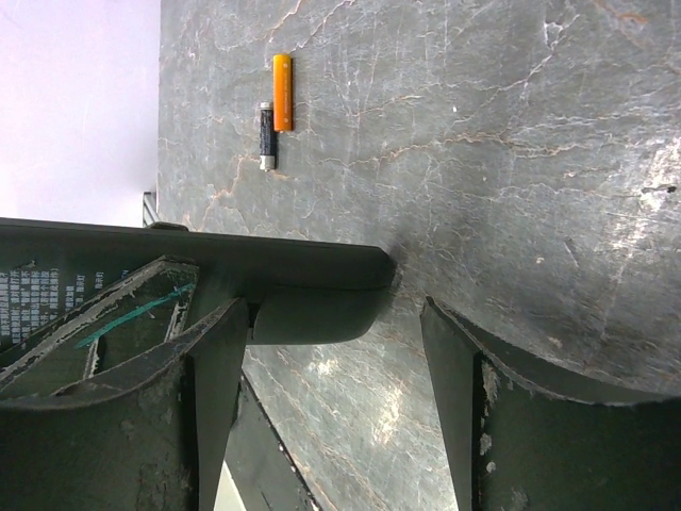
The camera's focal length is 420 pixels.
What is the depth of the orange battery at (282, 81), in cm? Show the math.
Physical size ≈ 4.2 cm
Edge pixels: (282, 54), (283, 130)
Apparent size = √((283 − 282)² + (130 − 54)²) = 76 px
Depth = focal length × physical size ÷ apparent size = 420 × 4.2 ÷ 76 = 23.2 cm
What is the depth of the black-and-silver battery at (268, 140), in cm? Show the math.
Physical size ≈ 4.1 cm
Edge pixels: (268, 102), (268, 169)
Apparent size = 169 − 102 = 67 px
Depth = focal length × physical size ÷ apparent size = 420 × 4.1 ÷ 67 = 25.7 cm
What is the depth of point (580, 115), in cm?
11.7
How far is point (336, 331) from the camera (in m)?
0.182
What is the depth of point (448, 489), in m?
0.173
